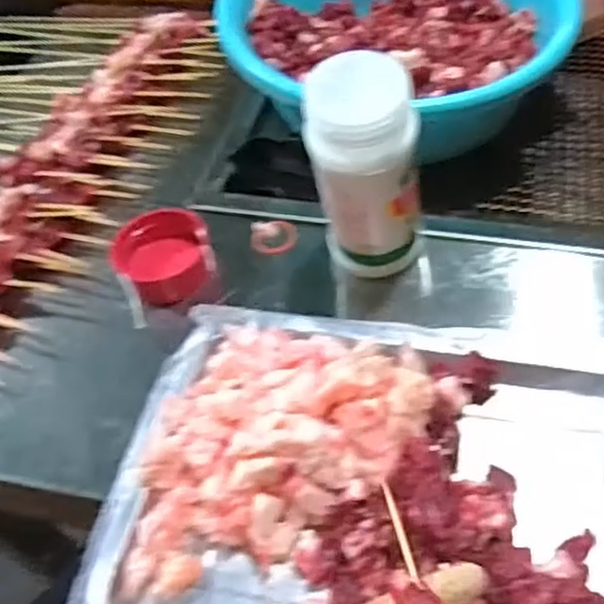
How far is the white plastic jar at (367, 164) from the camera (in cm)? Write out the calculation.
Edge pixels: (361, 49), (360, 277)
True size ≈ 14.3 cm
Size in pixels = √((361 − 360)² + (277 − 49)²) = 228 px
Focal length ≈ 700 px
Distance from the camera = focal length × true size / size in pixels = 700 × 14.3 / 228 = 43.9 cm
